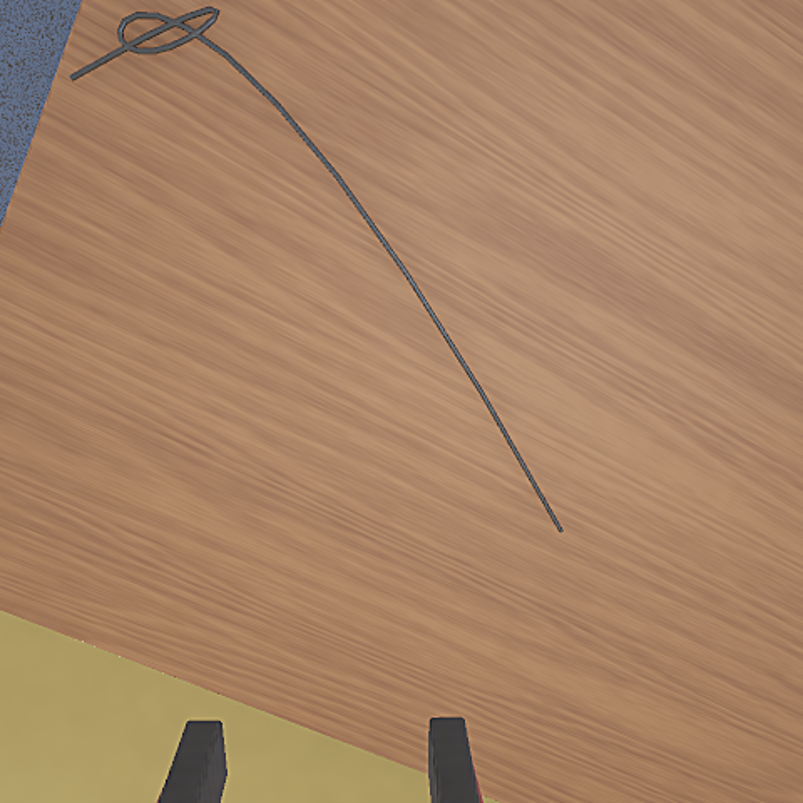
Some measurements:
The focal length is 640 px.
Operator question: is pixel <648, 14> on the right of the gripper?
Yes
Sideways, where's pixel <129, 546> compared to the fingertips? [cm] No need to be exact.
15 cm to the left or so.
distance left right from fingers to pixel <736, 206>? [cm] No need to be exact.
About 21 cm to the right.
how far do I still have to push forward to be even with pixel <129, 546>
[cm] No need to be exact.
27 cm.
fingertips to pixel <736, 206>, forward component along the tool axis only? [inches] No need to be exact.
Close to 11 in.
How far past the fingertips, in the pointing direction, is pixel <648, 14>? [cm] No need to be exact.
27 cm.
